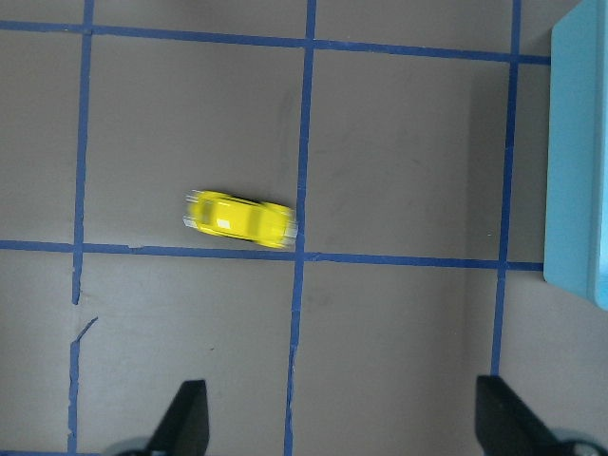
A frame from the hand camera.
Q: In this image, is the yellow beetle car narrower than 0.09m? (yes/no)
A: yes
Q: From the image, estimate how long the yellow beetle car really is. In m, please. Roughly is fine.
A: 0.13m
Q: Can you tell how far the yellow beetle car is from the camera, in m? Roughly is fine.
A: 0.48m
